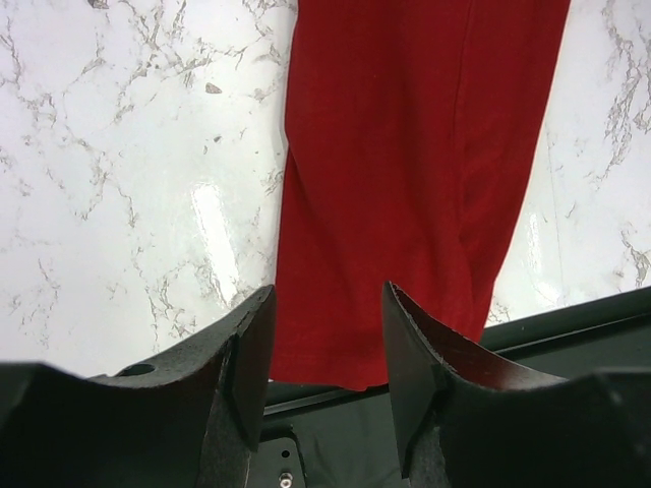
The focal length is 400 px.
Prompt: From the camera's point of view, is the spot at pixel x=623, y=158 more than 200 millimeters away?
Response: yes

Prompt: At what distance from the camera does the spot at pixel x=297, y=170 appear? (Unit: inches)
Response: 11.0 inches

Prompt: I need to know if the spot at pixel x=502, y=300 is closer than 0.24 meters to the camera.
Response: no

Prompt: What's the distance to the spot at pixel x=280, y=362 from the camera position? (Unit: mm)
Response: 285 millimeters

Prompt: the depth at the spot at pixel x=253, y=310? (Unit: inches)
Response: 4.5 inches

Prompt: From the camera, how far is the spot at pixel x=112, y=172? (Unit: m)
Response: 0.268 meters

